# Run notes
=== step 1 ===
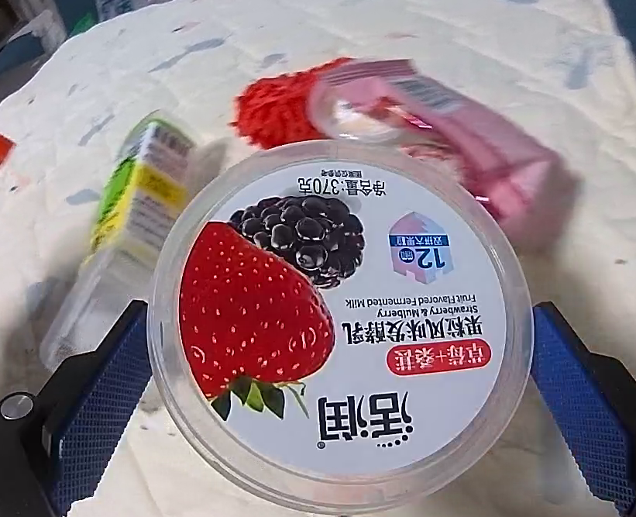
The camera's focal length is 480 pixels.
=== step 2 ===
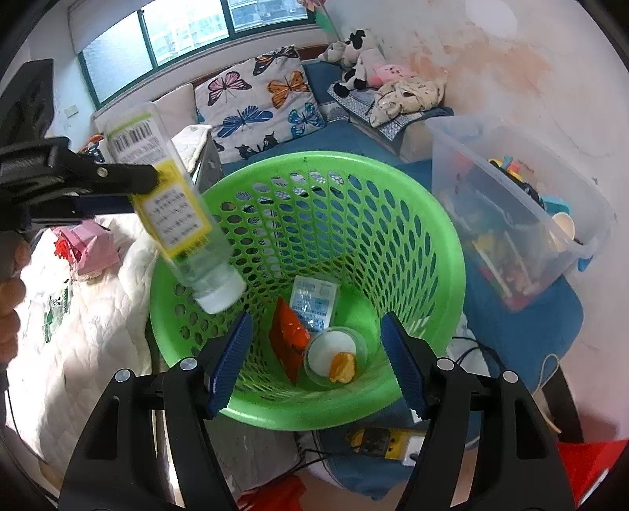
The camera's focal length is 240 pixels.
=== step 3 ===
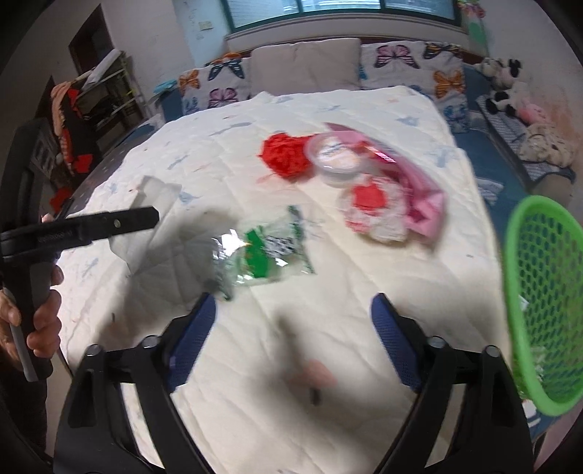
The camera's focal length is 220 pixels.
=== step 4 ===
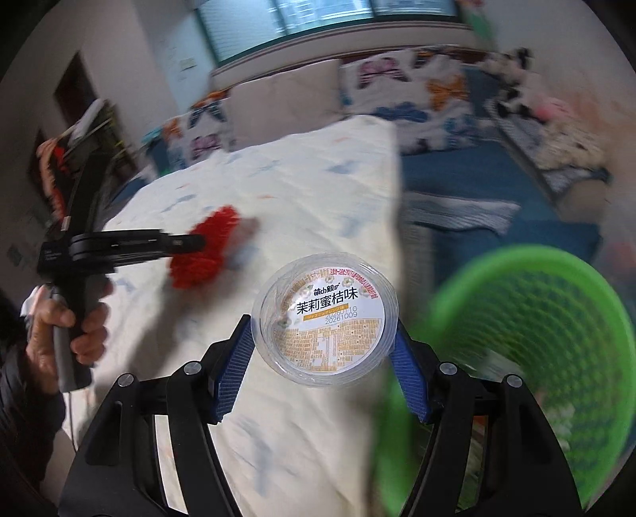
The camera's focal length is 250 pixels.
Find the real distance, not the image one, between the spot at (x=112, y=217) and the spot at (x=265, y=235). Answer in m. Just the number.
0.749

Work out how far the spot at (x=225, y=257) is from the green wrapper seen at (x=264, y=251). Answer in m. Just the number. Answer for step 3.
0.052

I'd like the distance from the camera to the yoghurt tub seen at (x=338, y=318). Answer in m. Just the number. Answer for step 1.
0.104

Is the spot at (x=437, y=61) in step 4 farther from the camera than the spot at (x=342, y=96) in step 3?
Yes.

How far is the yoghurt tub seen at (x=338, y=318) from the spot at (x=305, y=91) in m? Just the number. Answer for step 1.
0.200

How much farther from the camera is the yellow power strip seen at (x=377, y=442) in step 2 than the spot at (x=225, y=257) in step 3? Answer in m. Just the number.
0.040

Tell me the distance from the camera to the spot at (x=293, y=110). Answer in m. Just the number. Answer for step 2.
1.008

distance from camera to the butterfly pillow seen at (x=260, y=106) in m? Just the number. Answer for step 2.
0.953

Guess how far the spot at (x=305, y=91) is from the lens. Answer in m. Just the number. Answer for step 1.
0.269

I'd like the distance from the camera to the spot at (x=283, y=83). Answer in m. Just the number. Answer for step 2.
0.934

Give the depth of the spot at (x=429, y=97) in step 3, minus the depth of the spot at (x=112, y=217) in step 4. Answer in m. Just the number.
0.147

